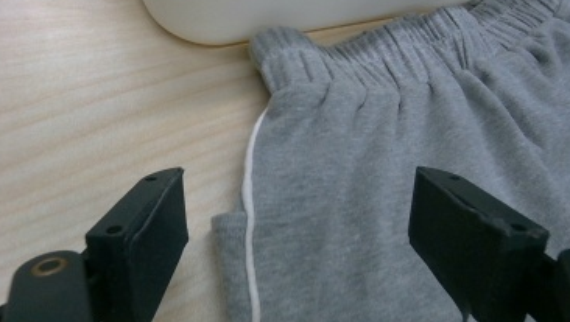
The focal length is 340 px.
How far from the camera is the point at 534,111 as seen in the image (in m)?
0.182

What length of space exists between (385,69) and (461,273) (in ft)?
0.437

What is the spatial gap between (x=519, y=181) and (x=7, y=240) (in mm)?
214

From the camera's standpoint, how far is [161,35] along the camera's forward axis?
175mm

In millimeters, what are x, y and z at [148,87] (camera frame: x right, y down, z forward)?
(-64, -34, 156)

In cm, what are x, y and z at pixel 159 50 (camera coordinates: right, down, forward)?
(-6.4, -5.6, 16.9)

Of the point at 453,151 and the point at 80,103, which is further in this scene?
the point at 453,151

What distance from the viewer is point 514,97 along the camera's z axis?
0.185m

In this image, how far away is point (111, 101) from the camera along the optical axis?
0.147 metres

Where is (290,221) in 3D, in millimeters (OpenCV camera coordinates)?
(2, 22, 124)

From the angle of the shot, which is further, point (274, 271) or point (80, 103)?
point (80, 103)

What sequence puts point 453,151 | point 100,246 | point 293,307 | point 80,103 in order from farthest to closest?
point 453,151
point 80,103
point 293,307
point 100,246

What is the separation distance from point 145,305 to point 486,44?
0.229 m

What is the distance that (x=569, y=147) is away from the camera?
0.607 ft

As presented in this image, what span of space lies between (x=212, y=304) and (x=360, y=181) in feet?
0.254

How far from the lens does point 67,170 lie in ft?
0.416

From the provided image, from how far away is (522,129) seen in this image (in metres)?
0.183

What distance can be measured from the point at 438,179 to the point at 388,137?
0.239ft

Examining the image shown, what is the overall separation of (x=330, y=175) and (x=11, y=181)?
12.1 centimetres

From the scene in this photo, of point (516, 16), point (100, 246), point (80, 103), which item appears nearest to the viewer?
point (100, 246)

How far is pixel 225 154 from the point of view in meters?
0.149

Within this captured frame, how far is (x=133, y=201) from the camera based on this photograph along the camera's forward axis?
0.076 meters
